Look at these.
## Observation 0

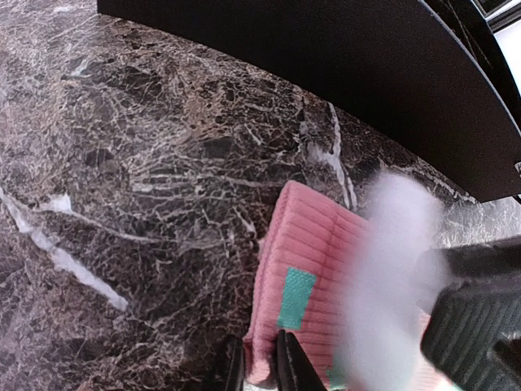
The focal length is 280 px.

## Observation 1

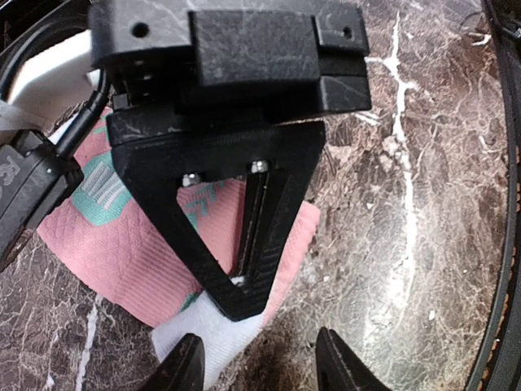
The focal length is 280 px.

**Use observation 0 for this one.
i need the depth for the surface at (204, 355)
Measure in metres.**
0.09 meters, roughly.

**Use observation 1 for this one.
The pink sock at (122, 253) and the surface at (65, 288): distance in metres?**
I'd say 0.06 meters.

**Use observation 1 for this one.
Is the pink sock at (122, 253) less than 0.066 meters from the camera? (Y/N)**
N

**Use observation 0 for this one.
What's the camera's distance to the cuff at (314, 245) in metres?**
Estimated at 0.11 meters.

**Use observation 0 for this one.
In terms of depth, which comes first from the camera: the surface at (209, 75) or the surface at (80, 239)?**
The closer one is the surface at (80, 239).

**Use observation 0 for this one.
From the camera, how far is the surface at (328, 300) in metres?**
The surface at (328, 300) sits about 0.11 meters away.

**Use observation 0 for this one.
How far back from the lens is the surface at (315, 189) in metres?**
Approximately 0.13 meters.

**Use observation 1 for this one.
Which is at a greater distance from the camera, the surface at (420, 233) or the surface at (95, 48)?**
My answer is the surface at (420, 233).

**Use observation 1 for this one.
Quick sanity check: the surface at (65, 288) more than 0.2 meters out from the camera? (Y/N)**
N

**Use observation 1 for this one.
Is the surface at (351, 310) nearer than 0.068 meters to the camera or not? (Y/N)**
N

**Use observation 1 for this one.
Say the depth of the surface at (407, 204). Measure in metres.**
About 0.14 meters.

